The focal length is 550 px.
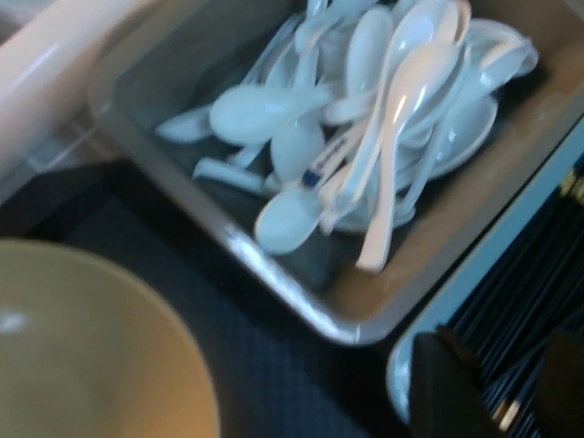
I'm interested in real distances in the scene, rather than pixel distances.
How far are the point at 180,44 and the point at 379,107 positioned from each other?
0.135 meters

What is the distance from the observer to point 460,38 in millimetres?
384

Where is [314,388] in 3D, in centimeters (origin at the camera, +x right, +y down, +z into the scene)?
(1.6, 12.2, 39.4)

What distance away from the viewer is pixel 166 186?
1.029 feet

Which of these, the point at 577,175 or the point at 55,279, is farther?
the point at 577,175

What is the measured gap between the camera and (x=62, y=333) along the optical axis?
348 mm

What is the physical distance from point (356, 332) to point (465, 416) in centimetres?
23.8

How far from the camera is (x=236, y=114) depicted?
0.377 m

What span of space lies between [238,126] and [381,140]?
97 millimetres

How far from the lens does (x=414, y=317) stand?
0.335 m

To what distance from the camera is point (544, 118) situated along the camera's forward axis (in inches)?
14.96

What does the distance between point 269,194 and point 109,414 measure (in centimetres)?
17.9

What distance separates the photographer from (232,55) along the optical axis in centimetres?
41.6

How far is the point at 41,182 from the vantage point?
0.368 m

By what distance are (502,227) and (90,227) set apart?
278 mm

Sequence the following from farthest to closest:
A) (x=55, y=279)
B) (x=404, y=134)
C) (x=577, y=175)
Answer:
(x=577, y=175) > (x=404, y=134) > (x=55, y=279)

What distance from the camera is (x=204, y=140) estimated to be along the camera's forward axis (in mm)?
403

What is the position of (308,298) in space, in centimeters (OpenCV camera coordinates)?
(1.0, 4.6, 31.6)

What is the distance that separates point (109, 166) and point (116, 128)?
76mm

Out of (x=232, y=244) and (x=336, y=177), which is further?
(x=336, y=177)

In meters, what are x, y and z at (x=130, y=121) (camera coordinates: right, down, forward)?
(-0.092, -0.055, 0.317)

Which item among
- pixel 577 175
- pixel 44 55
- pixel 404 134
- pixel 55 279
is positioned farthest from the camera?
pixel 577 175

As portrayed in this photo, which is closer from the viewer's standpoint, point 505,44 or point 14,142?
point 14,142
